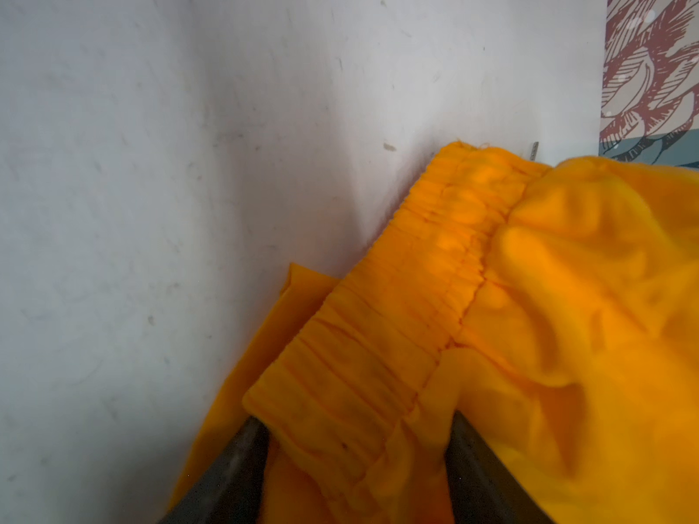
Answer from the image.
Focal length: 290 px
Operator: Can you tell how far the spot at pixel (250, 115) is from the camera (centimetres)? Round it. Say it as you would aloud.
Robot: nine centimetres
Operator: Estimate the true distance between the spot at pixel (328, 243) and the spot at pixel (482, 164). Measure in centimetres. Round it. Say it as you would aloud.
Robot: seven centimetres
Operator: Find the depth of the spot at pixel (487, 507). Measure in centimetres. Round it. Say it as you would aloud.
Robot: six centimetres
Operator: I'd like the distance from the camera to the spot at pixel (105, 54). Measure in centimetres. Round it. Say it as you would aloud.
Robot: seven centimetres
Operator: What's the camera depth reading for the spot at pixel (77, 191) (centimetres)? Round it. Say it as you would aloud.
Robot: seven centimetres
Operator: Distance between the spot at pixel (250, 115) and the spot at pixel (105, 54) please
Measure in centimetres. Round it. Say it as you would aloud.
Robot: three centimetres
